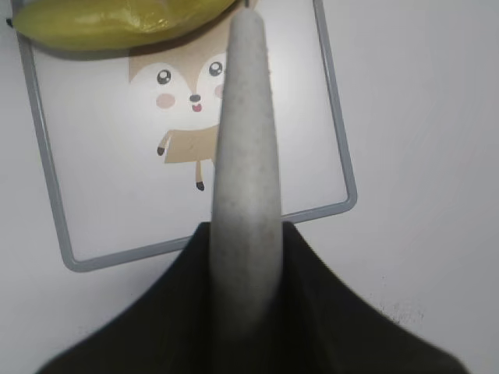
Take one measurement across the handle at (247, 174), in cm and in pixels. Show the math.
Real size ≈ 1.6 cm
Edges: (214, 174), (278, 174)
Size in pixels = 278 - 214 = 64 px
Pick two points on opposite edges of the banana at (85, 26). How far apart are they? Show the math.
Real size ≈ 12.2 cm
Edges: (13, 26), (202, 26)
Size in pixels = 202 - 13 = 189 px
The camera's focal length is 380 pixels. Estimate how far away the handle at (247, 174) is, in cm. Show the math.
Distance = focal length * real size / size in pixels = 380 * 1.6 / 64 = 9.5 cm
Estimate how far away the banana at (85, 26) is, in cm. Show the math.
Distance = focal length * real size / size in pixels = 380 * 12.2 / 189 = 24.5 cm
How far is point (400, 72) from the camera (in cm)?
30.5
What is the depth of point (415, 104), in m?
0.307
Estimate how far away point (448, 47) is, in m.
0.309
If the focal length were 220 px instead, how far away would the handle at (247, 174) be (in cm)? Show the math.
Distance = focal length * real size / size in pixels = 220 * 1.6 / 64 = 5.5 cm
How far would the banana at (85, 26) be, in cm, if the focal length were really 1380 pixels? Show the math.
Distance = focal length * real size / size in pixels = 1380 * 12.2 / 189 = 89.1 cm
